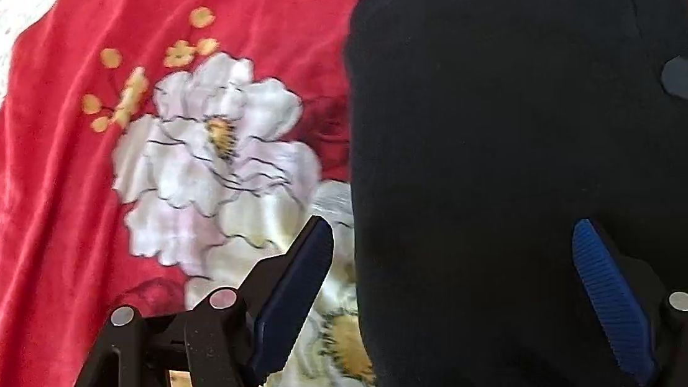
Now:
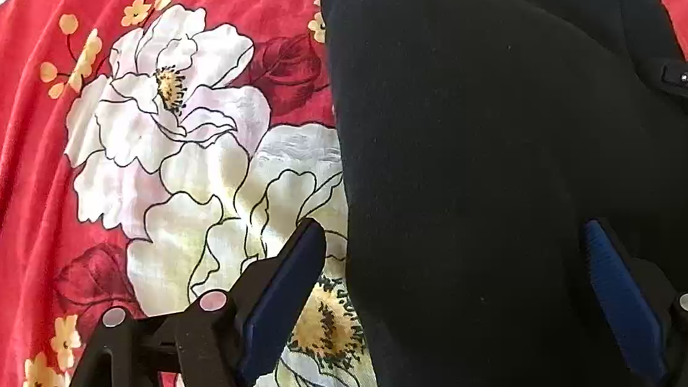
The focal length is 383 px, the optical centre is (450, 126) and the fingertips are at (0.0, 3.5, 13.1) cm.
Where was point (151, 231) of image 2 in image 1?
[209, 270]
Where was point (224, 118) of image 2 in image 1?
[277, 170]
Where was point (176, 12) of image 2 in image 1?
[221, 59]
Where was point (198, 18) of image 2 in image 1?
[244, 68]
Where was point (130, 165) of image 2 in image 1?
[186, 207]
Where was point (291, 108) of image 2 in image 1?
[337, 165]
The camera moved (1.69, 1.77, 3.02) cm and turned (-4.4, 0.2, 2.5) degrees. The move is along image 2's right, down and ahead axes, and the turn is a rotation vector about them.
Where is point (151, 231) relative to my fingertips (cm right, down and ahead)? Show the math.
Same point in image 1: (209, 270)
Lens distortion: too large to triangulate
Estimated depth ≈ 12.7 cm
Right of the camera ≈ -13.3 cm
Down from the camera ≈ 4.7 cm
Offset = (right, down, depth) - fingertips = (-13.3, 4.7, 12.7) - (0.0, 3.5, 13.1) = (-13.3, 1.2, -0.4) cm
Between the fingers? no
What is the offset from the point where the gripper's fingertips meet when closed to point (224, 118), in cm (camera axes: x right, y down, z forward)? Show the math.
Same point in image 1: (277, 170)
Lens distortion: too large to triangulate
Estimated depth ≈ 16.7 cm
Right of the camera ≈ -11.2 cm
Down from the camera ≈ -0.4 cm
Offset = (right, down, depth) - fingertips = (-11.2, -0.4, 16.7) - (0.0, 3.5, 13.1) = (-11.2, -3.9, 3.6) cm
Between the fingers? no
